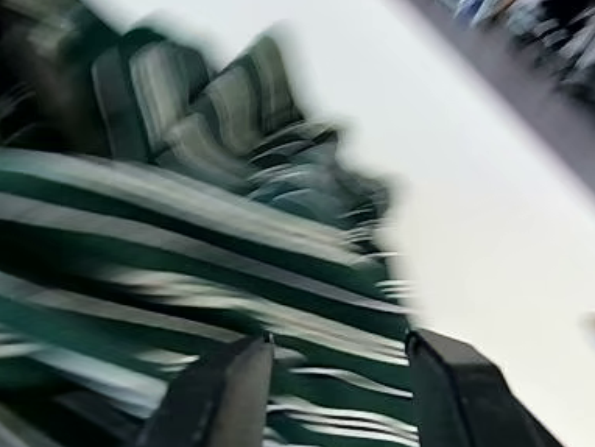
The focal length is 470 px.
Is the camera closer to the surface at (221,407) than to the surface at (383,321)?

Yes

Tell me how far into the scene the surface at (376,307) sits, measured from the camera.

0.215m

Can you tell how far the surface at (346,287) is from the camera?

0.214m

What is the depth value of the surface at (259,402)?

0.082m

